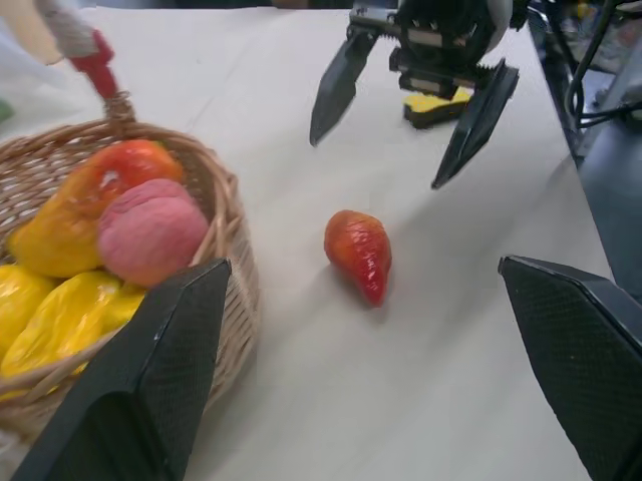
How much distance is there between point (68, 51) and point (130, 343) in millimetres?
208

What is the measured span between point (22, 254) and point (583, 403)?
28.6cm

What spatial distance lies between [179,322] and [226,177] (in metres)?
0.167

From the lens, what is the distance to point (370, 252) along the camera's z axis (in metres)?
0.261

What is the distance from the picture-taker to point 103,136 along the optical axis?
0.282 metres

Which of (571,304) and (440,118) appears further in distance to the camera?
(440,118)

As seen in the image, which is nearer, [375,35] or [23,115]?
[375,35]

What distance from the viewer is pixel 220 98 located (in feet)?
1.638

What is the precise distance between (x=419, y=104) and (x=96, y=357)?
16.31 inches

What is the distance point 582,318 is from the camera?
71 mm

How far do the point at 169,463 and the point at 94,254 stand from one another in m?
0.209

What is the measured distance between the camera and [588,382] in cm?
6.9

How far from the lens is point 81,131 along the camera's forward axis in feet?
0.902

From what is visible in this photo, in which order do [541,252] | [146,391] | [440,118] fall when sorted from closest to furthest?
[146,391] < [541,252] < [440,118]

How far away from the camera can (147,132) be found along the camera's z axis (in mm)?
278

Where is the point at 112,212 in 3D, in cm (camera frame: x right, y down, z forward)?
(-11.4, -1.6, 21.6)

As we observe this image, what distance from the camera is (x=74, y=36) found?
0.656 ft

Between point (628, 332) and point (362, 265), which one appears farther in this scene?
point (362, 265)

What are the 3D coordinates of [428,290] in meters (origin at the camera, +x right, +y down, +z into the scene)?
(0.078, 0.034, 0.284)

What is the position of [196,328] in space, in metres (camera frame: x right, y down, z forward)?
(-0.024, 0.017, 0.077)

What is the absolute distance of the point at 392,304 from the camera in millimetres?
278

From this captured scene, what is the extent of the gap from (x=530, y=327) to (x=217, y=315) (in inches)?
2.80

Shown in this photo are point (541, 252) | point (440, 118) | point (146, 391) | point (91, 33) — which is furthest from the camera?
point (440, 118)
